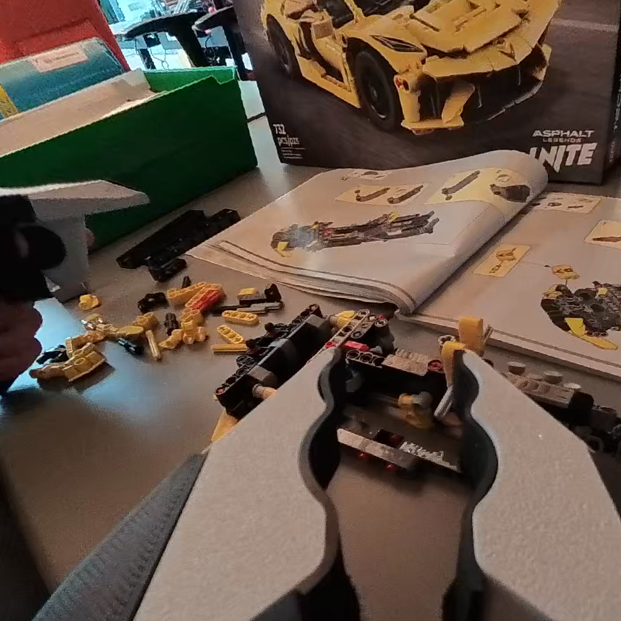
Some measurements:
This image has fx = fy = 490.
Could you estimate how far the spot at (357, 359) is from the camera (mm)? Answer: 240 millimeters or so.
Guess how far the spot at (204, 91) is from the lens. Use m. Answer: Approximately 0.604 meters.
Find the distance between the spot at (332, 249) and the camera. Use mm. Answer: 421 millimeters.
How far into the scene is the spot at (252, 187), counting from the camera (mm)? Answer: Depth: 616 millimeters.
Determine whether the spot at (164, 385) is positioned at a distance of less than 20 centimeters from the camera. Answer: no
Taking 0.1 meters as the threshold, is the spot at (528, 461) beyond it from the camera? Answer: no
